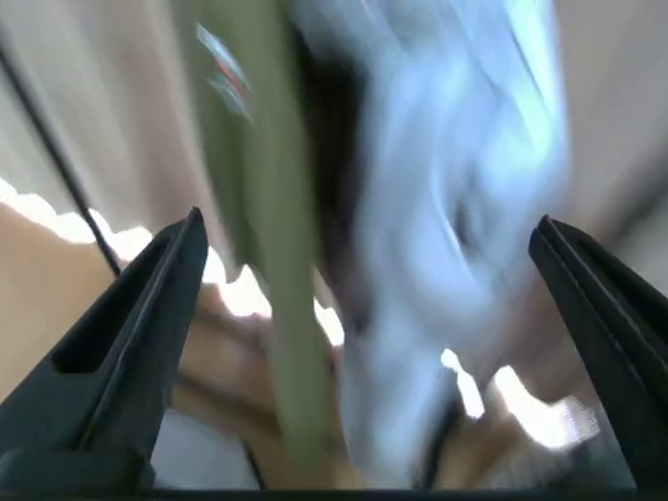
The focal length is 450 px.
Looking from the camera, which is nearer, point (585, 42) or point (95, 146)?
point (585, 42)

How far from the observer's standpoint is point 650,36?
44.3cm

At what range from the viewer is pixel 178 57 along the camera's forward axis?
64.3 centimetres

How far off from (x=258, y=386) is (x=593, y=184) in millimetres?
769

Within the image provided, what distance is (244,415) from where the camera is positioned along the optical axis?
0.976 m

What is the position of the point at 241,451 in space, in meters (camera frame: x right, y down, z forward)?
(-0.193, 0.420, 0.936)

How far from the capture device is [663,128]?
523 mm

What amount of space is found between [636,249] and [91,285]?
1.199m

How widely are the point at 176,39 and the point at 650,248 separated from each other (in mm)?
769

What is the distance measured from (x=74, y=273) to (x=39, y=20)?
682mm

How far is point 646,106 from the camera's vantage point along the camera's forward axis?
0.505m

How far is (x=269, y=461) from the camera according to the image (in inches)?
36.69

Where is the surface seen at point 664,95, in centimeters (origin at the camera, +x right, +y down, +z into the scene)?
(36.6, -17.2, 48.9)

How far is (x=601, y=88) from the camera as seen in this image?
1.650ft

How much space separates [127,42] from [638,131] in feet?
2.310

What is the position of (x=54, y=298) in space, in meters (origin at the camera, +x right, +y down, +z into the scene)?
(-0.709, 0.122, 1.139)

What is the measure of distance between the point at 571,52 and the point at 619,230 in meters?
0.308

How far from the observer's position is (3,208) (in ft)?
4.185

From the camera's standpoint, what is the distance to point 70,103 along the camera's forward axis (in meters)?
0.828
